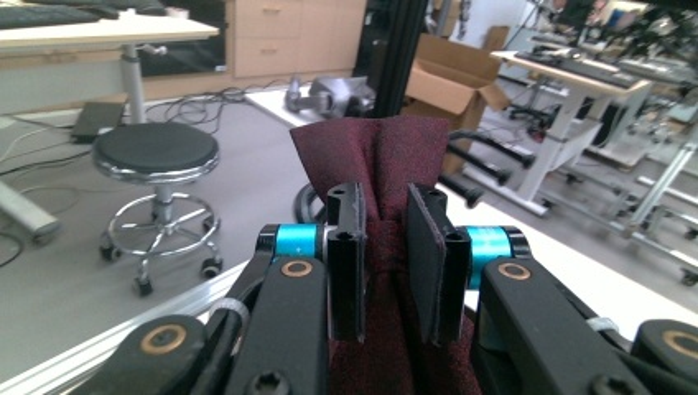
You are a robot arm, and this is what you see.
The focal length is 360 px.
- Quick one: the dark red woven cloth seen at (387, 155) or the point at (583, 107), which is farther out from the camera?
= point at (583, 107)
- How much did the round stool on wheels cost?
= I can't tell the stool's price from the photo.
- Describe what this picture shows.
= A black robotic gripper with blue bands pinches a piece of dark red fabric above a white surface, with a wheeled stool, an open cardboard box, desks and cables in the room behind it.
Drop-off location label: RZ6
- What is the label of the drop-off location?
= The drop-off location label is RZ6.
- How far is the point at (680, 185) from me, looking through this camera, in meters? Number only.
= 2.50
